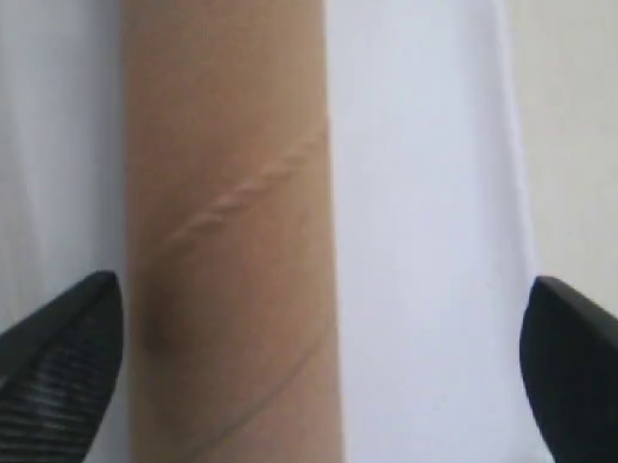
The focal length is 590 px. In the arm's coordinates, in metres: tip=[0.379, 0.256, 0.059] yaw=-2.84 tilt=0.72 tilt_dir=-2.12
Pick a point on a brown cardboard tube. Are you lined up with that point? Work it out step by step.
Brown cardboard tube: at (236, 390)
Where the gripper would land if it went straight down: (291, 304)
Gap right in the picture ≈ -0.011 m
Gap up in the picture ≈ -0.018 m
Picture right, in the arm's axes = (cos(yaw), sin(yaw)) = (cos(-2.84), sin(-2.84)) = (-0.955, -0.297)
Picture up, in the arm's axes = (-sin(yaw), cos(yaw)) = (0.297, -0.955)
Move = gap right × picture right + gap up × picture up = -0.011 × (-0.955, -0.297) + (-0.018) × (0.297, -0.955) = (0.005, 0.020) m
New position = tip + move = (0.379, 0.256) + (0.005, 0.020) = (0.384, 0.276) m
Length of the move = √(0.005² + 0.020²) = 0.021 m
Lined up (within 0.02 m)? 0.021 ≥ 0.02, so no
